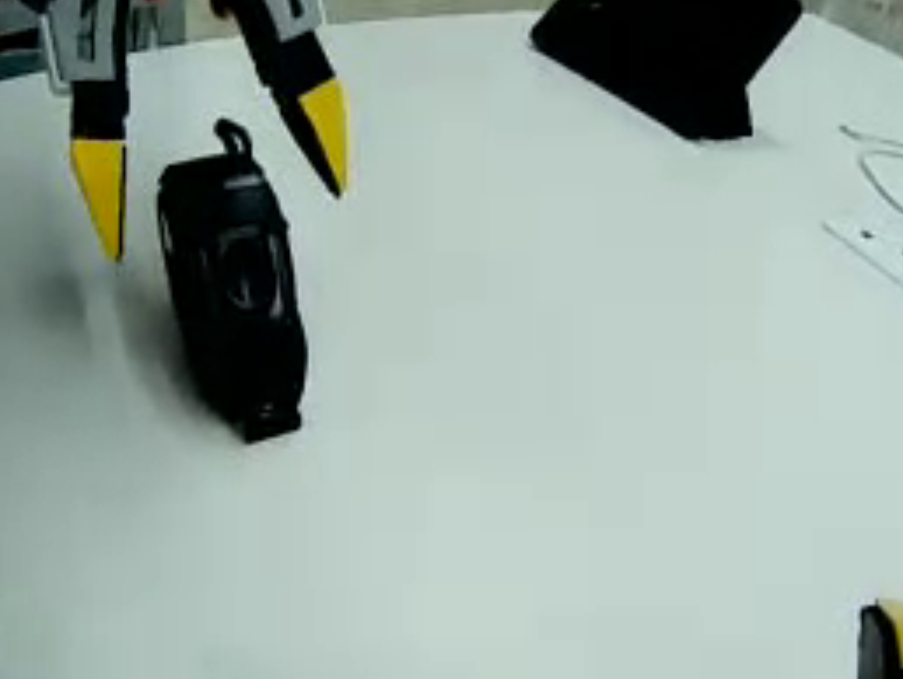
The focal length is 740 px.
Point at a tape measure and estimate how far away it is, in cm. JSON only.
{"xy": [232, 281], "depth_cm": 26.5}
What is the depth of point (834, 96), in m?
0.680
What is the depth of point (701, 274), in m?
0.392
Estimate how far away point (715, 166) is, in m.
0.507
